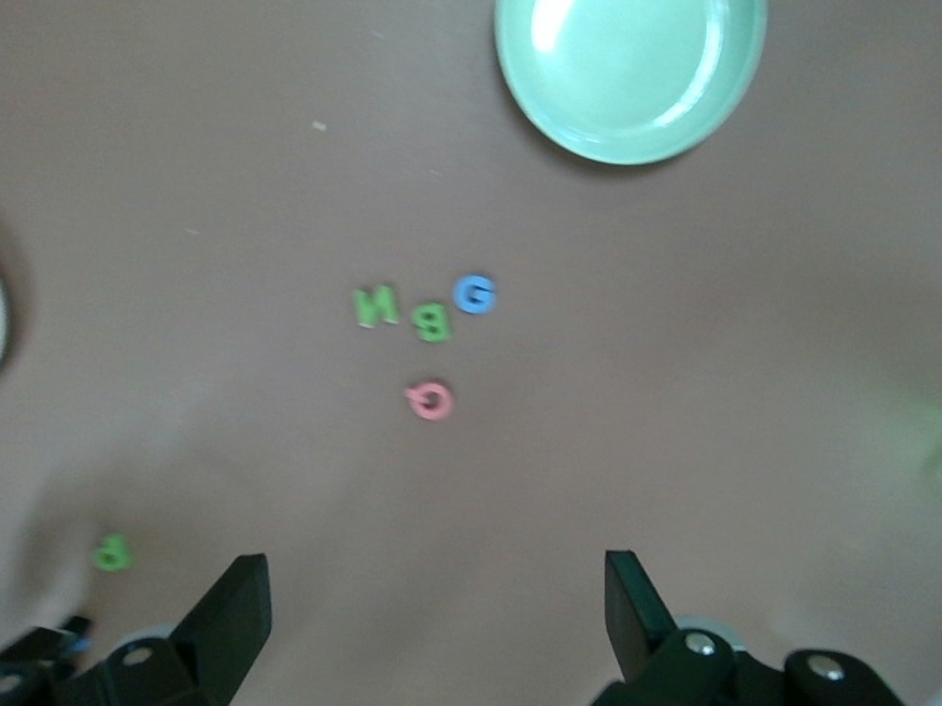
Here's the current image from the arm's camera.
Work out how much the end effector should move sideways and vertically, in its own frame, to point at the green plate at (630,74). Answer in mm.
136 mm to the right, 246 mm up
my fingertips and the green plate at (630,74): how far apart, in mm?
Around 418 mm
